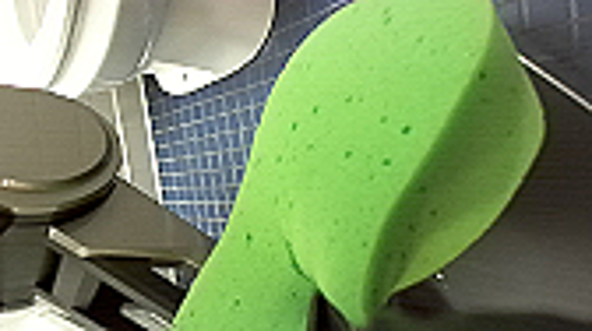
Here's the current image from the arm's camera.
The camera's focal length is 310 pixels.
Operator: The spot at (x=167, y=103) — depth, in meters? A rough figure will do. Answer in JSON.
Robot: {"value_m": 1.07}
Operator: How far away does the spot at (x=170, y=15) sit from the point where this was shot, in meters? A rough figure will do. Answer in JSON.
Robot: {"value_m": 0.60}
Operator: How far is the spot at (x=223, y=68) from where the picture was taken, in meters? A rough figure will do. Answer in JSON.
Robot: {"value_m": 0.81}
